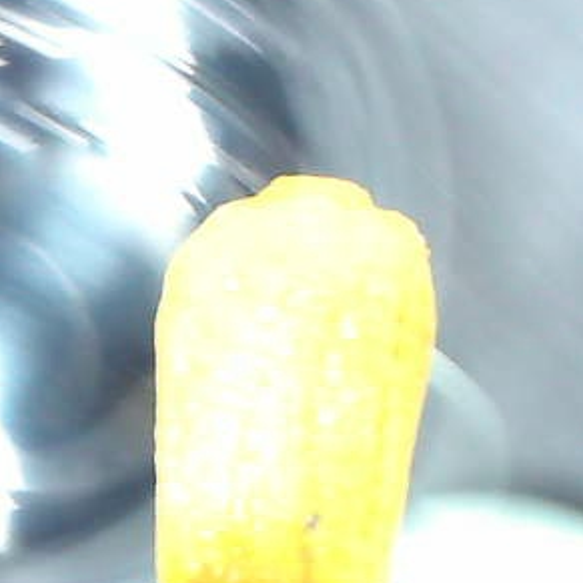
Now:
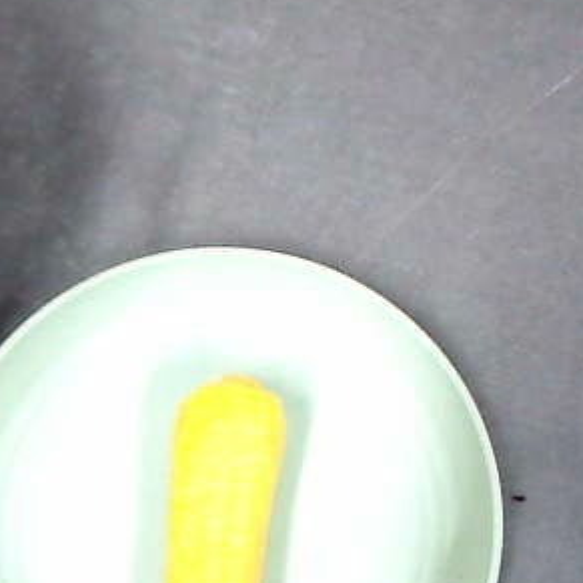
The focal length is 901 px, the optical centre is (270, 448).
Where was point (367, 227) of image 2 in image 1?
out of view
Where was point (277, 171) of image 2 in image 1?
out of view
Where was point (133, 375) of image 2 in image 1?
out of view
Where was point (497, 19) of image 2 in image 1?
out of view
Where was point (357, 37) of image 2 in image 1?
out of view
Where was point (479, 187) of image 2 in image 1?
out of view
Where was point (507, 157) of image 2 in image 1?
out of view
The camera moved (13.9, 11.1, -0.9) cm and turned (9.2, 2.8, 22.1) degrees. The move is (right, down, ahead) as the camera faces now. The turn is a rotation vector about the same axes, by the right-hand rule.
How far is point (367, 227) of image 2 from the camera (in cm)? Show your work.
Same point in image 1: out of view, so can't triangulate
Depth by eye ~ 36.8 cm
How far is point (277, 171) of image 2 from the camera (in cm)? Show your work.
Same point in image 1: out of view, so can't triangulate
Depth by eye ~ 37.4 cm
